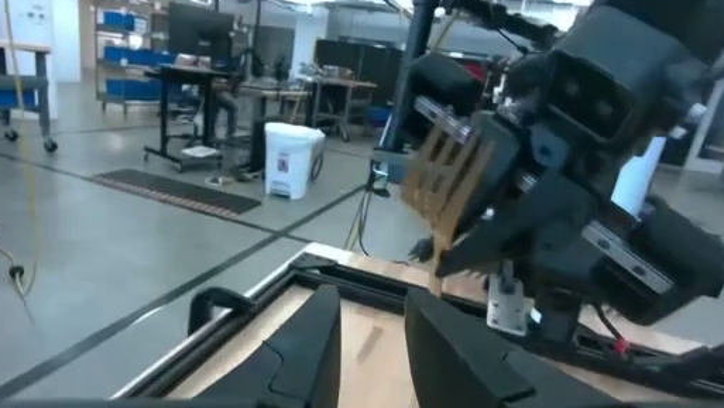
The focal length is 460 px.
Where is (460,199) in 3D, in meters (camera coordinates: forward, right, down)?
(0.238, 0.050, -0.002)

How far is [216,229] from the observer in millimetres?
3090

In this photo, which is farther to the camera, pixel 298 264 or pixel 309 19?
pixel 309 19

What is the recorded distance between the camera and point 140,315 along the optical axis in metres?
1.982

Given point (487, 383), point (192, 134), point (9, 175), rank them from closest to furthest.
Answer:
1. point (487, 383)
2. point (9, 175)
3. point (192, 134)

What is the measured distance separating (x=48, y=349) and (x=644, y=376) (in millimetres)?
1935

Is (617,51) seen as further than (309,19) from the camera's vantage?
No

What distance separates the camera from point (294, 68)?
5558mm

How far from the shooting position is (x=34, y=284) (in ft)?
6.772

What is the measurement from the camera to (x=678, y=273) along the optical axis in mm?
223

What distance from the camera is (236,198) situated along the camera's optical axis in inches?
147.83

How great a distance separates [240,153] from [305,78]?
116.3 cm

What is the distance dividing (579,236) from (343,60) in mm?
5709

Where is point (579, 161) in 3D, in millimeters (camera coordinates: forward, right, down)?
(244, 112, -22)

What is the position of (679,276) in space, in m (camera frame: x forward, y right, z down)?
(0.222, 0.149, 0.034)

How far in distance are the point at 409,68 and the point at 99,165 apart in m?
4.434

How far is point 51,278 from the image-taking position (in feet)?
6.999

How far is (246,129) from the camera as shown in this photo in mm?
5308

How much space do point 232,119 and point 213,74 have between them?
64.0 cm

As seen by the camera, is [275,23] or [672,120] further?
[275,23]

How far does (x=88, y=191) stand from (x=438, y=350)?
394.7 cm

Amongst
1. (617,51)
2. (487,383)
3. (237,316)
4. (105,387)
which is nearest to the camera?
(487,383)

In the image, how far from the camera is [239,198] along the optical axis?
376.8cm
